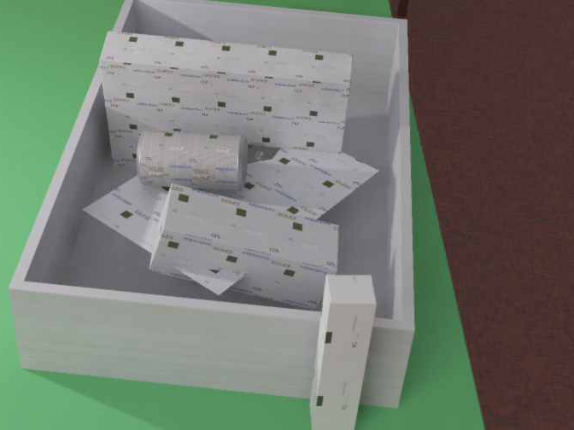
### Depth to the can located at (192, 159), please. Measure in mm.
The depth is 1158 mm.

### Ranking point (354, 148) and point (403, 241) by distance from the camera, which comes out farther?
Point (354, 148) lies farther out.

### Say whether the box located at (246, 245) is located less than 2700 mm from the camera that shot this. Return a boolean.
true

